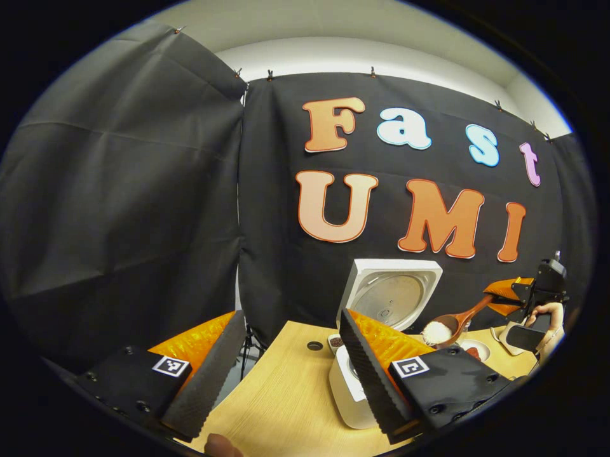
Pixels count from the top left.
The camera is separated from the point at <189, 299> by 63.7 cm.
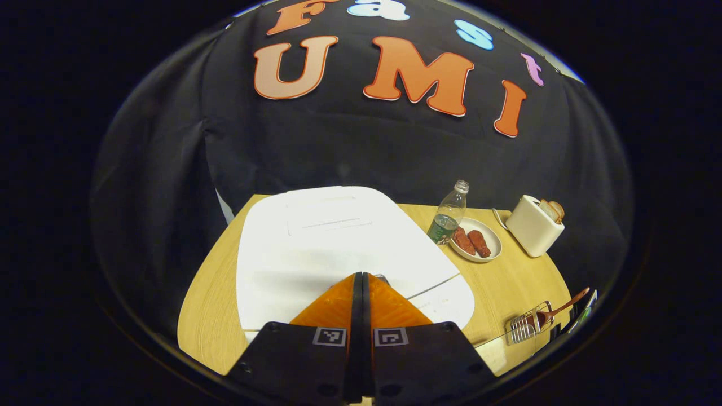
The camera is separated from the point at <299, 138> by 56.8 cm.
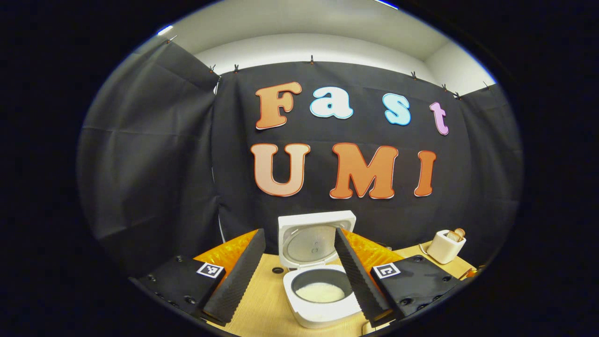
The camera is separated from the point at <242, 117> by 83.3 cm.
